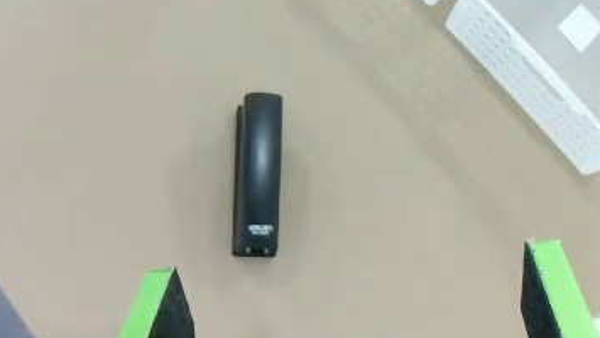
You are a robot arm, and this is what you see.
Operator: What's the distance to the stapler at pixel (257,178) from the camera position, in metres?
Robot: 0.420 m
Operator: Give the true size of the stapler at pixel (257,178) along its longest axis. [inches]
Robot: 4.5 in
